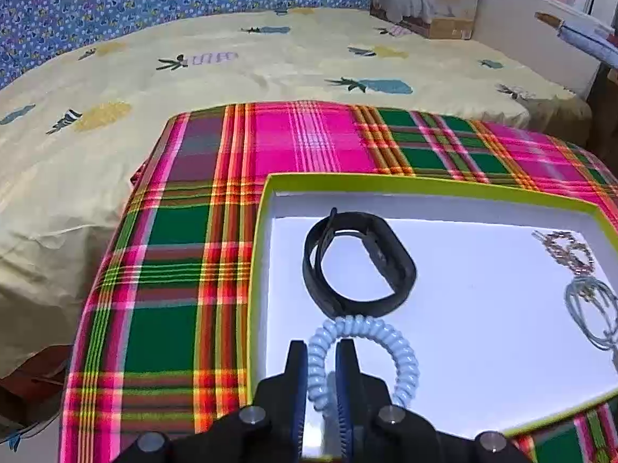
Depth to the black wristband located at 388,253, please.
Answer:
Approx. 17.6 centimeters
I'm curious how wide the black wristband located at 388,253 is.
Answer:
Approx. 5.8 centimeters
